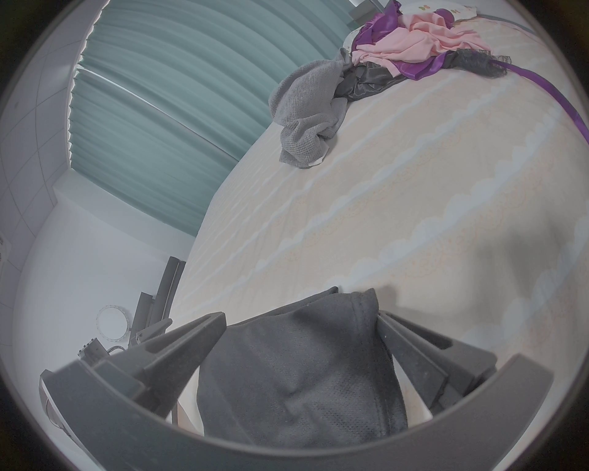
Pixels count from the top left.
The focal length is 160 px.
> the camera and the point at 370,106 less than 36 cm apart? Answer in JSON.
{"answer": true}
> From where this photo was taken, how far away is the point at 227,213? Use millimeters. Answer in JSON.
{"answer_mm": 543}
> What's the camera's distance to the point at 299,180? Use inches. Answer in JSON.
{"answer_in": 10.0}
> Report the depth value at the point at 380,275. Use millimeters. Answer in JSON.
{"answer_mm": 106}
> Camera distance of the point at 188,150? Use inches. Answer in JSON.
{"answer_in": 50.9}
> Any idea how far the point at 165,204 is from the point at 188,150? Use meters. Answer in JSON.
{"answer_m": 0.938}
